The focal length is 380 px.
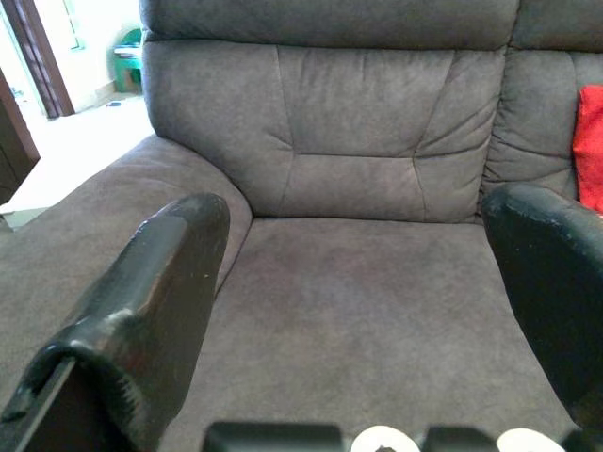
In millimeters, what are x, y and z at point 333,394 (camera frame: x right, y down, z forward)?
(36, 206, 430)

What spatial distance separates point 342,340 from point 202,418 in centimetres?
18.8

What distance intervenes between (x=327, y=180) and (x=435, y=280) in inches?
10.70

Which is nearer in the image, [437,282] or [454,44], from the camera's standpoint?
[437,282]

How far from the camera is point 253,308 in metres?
0.536

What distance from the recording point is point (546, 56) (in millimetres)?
692

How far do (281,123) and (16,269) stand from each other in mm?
464

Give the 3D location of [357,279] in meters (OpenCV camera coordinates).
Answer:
(0.084, 0.098, 0.574)

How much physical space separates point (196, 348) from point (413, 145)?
2.291ft

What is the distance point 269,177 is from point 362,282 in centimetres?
27.9

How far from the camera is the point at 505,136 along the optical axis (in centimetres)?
72.1

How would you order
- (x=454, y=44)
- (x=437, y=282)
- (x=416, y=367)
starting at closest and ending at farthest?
(x=416, y=367) < (x=437, y=282) < (x=454, y=44)

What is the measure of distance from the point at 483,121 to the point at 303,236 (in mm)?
406

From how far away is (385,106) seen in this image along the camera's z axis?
2.292 feet

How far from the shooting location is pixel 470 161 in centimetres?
73.3

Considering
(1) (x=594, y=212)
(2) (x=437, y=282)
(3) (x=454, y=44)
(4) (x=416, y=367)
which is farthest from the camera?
(3) (x=454, y=44)

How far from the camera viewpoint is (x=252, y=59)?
70.0cm

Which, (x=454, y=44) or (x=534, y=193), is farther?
(x=454, y=44)

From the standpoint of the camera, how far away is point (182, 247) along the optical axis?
69 mm

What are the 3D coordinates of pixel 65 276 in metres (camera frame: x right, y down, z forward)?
(-0.266, 0.070, 0.421)

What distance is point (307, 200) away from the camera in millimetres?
736

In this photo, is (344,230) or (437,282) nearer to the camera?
(437,282)

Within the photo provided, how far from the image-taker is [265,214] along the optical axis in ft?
2.502
